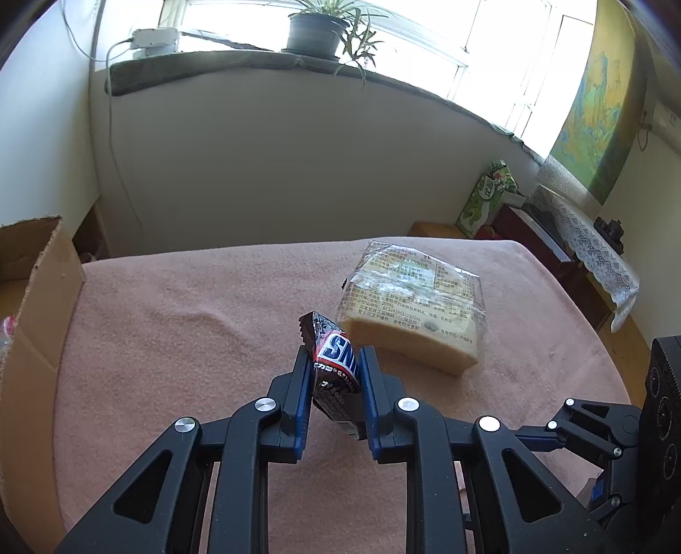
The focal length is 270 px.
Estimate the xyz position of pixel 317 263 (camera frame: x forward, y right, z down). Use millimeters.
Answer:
(234, -20, -12)

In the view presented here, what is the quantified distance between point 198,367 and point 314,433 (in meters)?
0.081

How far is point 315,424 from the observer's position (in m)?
0.137

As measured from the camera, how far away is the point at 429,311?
17.3 centimetres

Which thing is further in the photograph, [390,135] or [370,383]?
[390,135]

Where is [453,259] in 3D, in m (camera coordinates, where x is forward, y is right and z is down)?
(0.293, 0.133, -0.021)

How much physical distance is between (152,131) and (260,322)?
20.37 inches

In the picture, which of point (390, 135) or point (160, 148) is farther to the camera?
point (390, 135)

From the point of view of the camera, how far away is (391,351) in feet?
0.602

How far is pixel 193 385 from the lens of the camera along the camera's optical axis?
0.432 ft

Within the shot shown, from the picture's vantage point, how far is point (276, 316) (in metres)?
0.184

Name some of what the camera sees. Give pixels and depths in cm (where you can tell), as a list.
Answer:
- cardboard box [34,275]
- wrapped bread [414,305]: 17.5 cm
- pink cloth [190,309]: 16.7 cm

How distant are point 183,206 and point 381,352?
57.0 centimetres

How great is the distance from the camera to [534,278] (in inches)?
12.83

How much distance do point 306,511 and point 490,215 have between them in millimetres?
965

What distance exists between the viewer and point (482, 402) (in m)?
0.168

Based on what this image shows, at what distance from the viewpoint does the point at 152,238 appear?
545 millimetres

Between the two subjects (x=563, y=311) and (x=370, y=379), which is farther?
(x=563, y=311)
